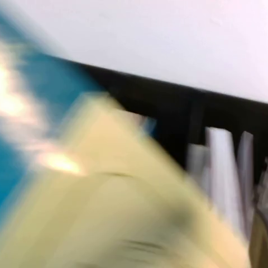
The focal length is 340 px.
**The spot at <79, 72> is how far from the camera (centimeters)?**
38.7

**The spot at <149, 88> is how far from the camera (centimeters)?**
36.5

**The spot at <210, 104> is how far from the camera (centimeters)?**
34.8

**The spot at <149, 74> is how far from the camera (centimeters)?**
37.9

